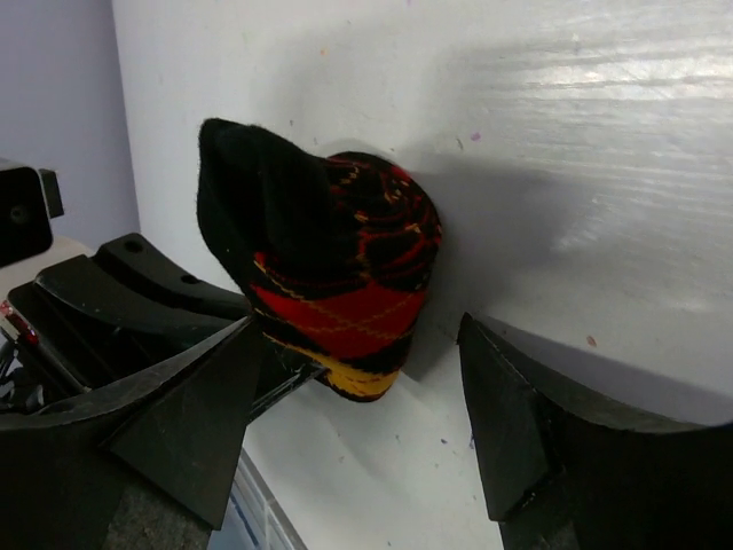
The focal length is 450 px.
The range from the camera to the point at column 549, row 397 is 8.2 centimetres.
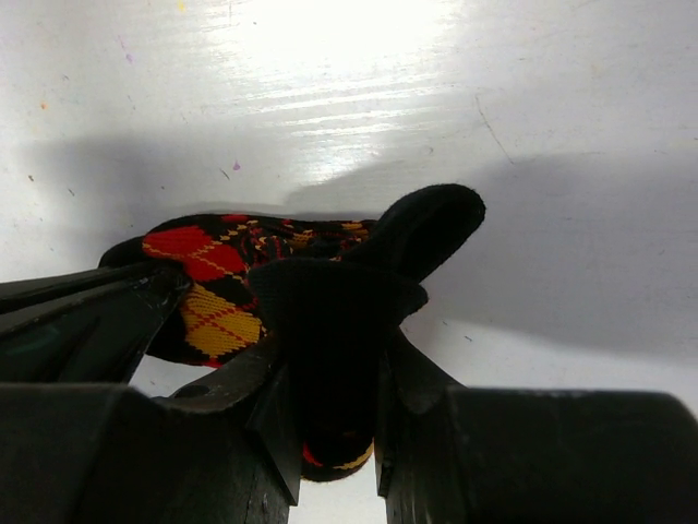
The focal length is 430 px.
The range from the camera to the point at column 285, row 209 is 16.0 centimetres.
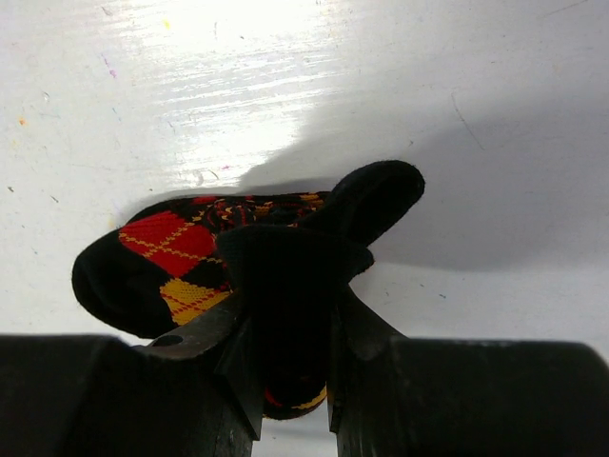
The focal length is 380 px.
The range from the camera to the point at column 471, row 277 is 15.2 centimetres.
